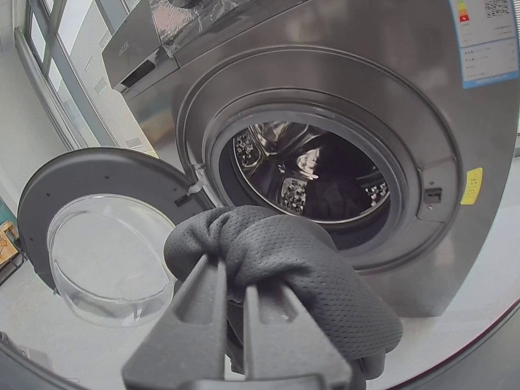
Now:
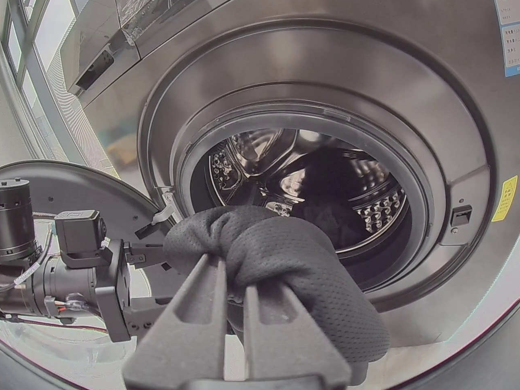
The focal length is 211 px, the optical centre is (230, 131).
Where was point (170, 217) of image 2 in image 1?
[202, 189]
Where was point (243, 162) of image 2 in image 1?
[263, 142]
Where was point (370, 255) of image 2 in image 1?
[366, 225]
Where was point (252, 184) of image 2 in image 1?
[272, 162]
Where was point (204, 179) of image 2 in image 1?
[229, 158]
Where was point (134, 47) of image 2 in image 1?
[173, 59]
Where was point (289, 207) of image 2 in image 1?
[304, 183]
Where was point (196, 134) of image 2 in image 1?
[223, 124]
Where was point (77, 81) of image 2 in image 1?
[122, 81]
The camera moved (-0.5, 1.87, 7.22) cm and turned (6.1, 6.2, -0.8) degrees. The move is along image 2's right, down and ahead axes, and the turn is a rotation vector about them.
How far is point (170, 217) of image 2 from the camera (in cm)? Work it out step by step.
Match in image 1: (202, 189)
Lens distortion: too large to triangulate
Depth by eye ~ 34.2 cm
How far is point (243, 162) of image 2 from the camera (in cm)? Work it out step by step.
Match in image 1: (263, 142)
Lens distortion: small
With the camera's turn undone = (263, 142) rotated by (-6.1, -6.2, 0.8) degrees = (240, 165)
Shift in x = 240 - 243 = -3 px, too small to triangulate
Depth by eye ~ 62.8 cm
